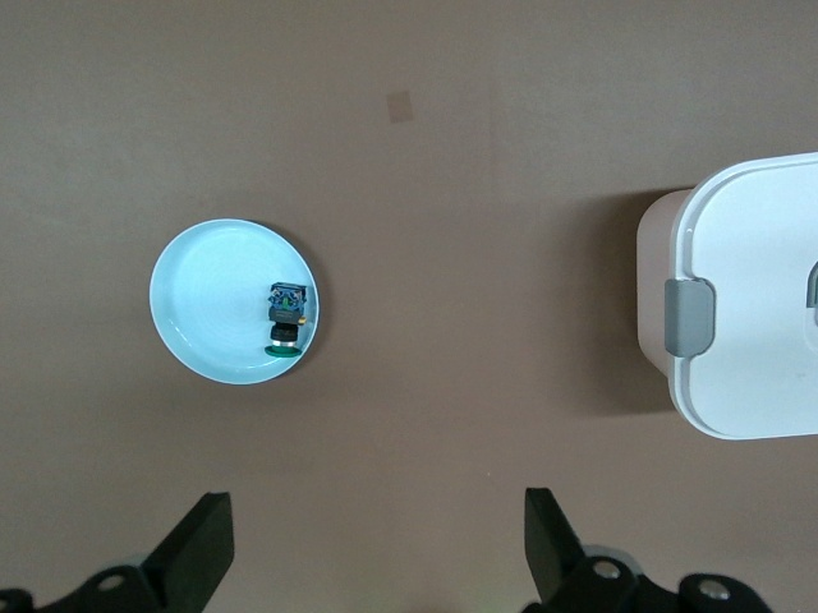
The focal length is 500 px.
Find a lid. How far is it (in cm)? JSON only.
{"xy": [739, 313], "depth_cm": 39.7}
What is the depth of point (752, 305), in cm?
39.6
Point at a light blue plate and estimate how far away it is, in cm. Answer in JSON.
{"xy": [217, 271], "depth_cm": 54.5}
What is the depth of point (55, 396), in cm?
58.0
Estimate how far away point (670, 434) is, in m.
0.59
